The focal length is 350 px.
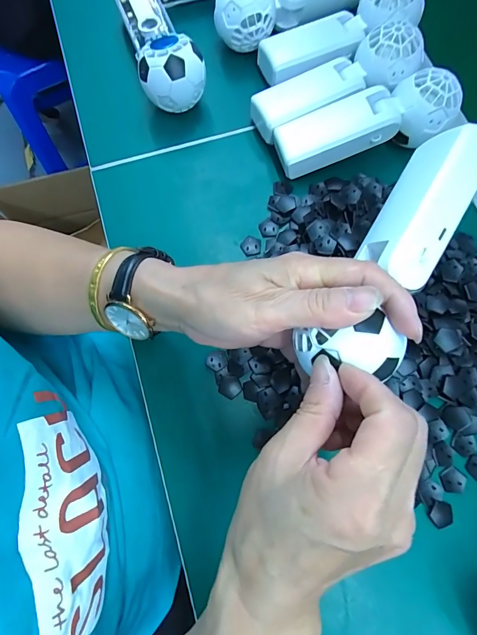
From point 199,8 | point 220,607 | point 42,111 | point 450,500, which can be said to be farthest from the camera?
point 42,111

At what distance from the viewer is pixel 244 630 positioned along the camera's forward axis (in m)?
0.16

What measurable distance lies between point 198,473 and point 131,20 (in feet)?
1.50

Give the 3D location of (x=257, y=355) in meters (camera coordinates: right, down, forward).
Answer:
(0.016, 0.032, 0.293)

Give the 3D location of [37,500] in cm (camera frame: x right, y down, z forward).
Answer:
(-10.8, 9.8, 18.4)

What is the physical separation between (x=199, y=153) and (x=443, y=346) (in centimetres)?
28.9

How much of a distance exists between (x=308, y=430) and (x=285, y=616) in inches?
3.25

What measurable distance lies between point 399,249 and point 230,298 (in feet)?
0.33

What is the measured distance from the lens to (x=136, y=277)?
0.21 meters

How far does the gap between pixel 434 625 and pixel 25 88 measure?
3.955 ft

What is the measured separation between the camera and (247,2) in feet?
1.11

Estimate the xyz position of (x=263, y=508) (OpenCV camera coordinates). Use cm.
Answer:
(1.1, 8.5, 15.4)

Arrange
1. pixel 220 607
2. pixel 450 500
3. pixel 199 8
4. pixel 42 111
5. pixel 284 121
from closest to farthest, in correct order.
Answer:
pixel 220 607 → pixel 450 500 → pixel 284 121 → pixel 199 8 → pixel 42 111

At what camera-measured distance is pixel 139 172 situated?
1.166 ft

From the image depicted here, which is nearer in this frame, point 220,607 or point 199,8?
point 220,607

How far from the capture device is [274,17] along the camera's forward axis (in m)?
0.36

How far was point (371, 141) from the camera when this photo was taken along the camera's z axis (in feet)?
1.04

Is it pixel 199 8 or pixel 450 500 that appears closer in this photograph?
pixel 450 500

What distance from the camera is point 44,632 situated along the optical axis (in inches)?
6.58

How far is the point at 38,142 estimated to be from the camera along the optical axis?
1.09m

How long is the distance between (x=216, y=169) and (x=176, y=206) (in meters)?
0.06

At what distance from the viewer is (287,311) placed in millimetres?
178

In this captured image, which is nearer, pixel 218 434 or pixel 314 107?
pixel 218 434
